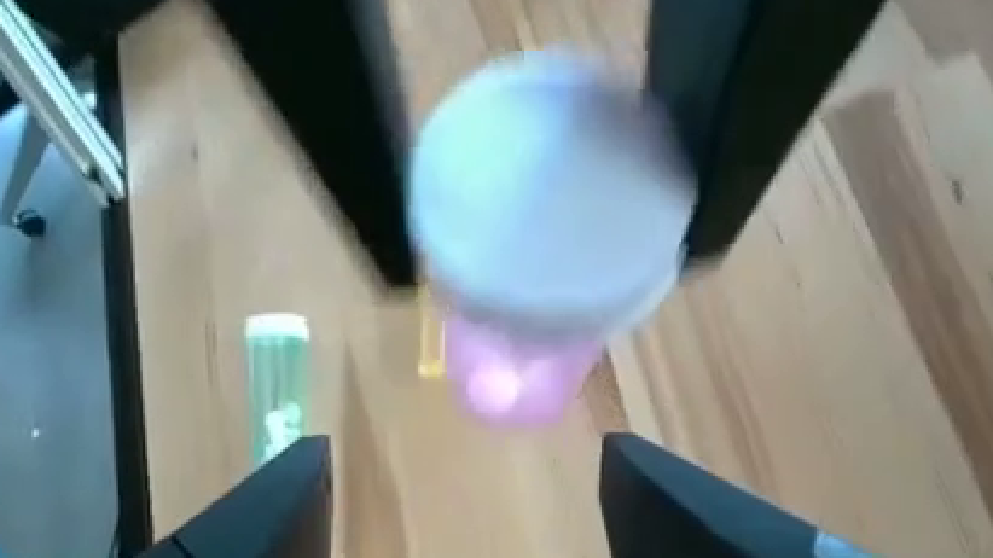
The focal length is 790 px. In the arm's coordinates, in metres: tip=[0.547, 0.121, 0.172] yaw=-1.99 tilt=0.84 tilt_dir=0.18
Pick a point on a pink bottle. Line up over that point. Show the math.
Pink bottle: at (552, 187)
Spot straight below the gripper: (724, 529)
Offset right in the image ≈ 0.026 m (measured parallel to the ground, though from here the point appears left of the landing spot)
Offset up in the image ≈ 0.019 m
Image right, in the arm's axes = (cos(yaw), sin(yaw)) = (cos(-1.99), sin(-1.99)) = (-0.407, -0.913)
Image up, in the arm's axes = (-sin(yaw), cos(yaw)) = (0.913, -0.407)
Move = offset right × image right + offset up × image up = 0.026 × (-0.407, -0.913) + 0.019 × (0.913, -0.407) = (0.007, -0.031) m
New position = tip + move = (0.547, 0.121) + (0.007, -0.031) = (0.554, 0.090) m
Length of the move = √(0.007² + (-0.031)²) = 0.032 m
Lined up before the move (within 0.02 m)? 0.032 ≥ 0.02, so no
